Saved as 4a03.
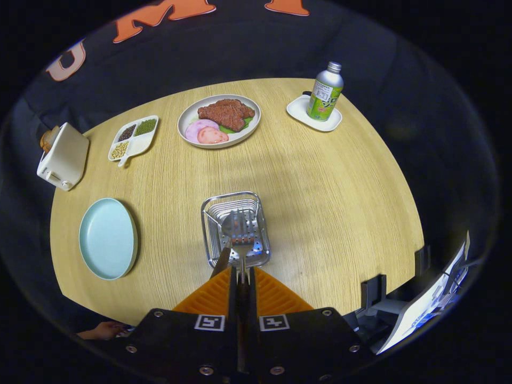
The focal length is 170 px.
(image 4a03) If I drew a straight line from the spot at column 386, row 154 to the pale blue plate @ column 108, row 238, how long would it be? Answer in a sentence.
distance from the spot at column 386, row 154 to the pale blue plate @ column 108, row 238 is roughly 0.747 meters
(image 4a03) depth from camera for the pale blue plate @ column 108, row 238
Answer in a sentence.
The distance between the camera and the pale blue plate @ column 108, row 238 comes out to 0.283 meters.
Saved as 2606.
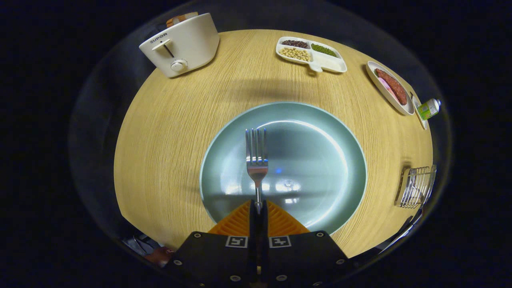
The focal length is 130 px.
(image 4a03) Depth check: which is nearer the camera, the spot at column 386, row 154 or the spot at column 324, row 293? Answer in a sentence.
In the comparison between the spot at column 386, row 154 and the spot at column 324, row 293, the closer to the camera is the spot at column 324, row 293.
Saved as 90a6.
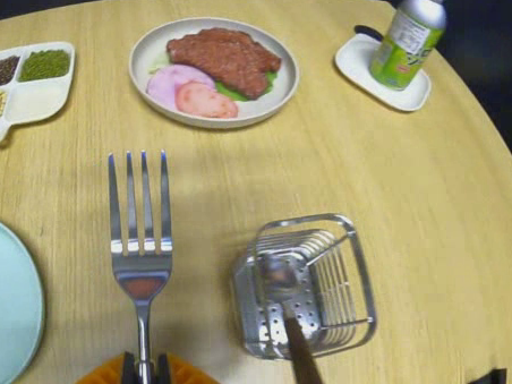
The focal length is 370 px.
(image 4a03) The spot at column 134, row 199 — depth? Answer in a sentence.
The range from the camera to the spot at column 134, row 199 is 0.333 meters.
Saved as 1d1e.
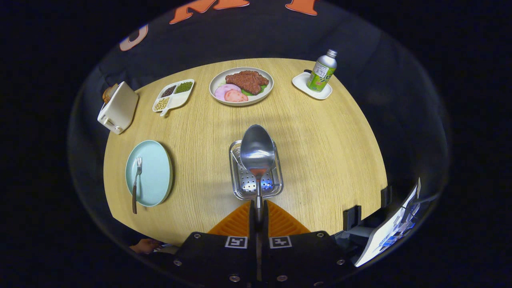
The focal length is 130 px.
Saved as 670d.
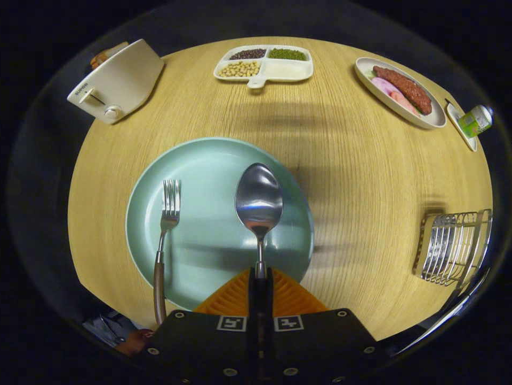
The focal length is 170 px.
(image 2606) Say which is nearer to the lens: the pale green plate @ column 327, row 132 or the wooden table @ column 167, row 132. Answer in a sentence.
Of the wooden table @ column 167, row 132 and the pale green plate @ column 327, row 132, the one nearer the lens is the pale green plate.
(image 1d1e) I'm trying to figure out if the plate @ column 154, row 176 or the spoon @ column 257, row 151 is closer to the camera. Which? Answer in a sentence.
The plate @ column 154, row 176 and the spoon @ column 257, row 151 differ in depth, and the closer of them is the spoon.
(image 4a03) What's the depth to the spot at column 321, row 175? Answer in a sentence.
From the lens, the spot at column 321, row 175 is about 0.343 meters away.
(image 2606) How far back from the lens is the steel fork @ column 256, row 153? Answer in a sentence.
Measured from the camera, the steel fork @ column 256, row 153 is 0.156 meters away.
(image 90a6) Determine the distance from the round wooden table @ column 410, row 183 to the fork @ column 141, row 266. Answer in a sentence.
The distance separating the round wooden table @ column 410, row 183 and the fork @ column 141, row 266 is roughly 0.366 meters.
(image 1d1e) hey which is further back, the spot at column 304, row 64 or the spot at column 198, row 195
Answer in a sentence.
Between the spot at column 304, row 64 and the spot at column 198, row 195, the greater distance from the camera belongs to the spot at column 304, row 64.
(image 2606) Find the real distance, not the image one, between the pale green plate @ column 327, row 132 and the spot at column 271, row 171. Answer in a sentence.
The distance from the pale green plate @ column 327, row 132 to the spot at column 271, row 171 is 0.101 meters.
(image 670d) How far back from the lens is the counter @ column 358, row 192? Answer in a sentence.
The counter @ column 358, row 192 lies at roughly 0.178 meters from the camera.
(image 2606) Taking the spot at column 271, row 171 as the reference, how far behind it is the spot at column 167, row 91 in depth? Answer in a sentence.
The additional distance from the camera to the spot at column 167, row 91, beyond the spot at column 271, row 171, is 0.054 meters.
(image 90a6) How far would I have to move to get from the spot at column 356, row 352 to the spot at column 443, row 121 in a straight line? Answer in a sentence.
The real-world distance between the spot at column 356, row 352 and the spot at column 443, row 121 is approximately 0.377 meters.
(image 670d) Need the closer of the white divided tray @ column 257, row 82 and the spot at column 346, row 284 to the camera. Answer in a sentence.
Of the two, the white divided tray @ column 257, row 82 and the spot at column 346, row 284, the one nearest the camera is the spot at column 346, row 284.
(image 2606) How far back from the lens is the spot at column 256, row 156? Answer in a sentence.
The camera is separated from the spot at column 256, row 156 by 0.155 meters.
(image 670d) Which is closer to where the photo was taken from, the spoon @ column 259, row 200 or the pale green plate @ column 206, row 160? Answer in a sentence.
Between the pale green plate @ column 206, row 160 and the spoon @ column 259, row 200, the nearer to the camera turns out to be the spoon.
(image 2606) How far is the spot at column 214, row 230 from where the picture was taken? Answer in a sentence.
The depth of the spot at column 214, row 230 is 0.077 meters.
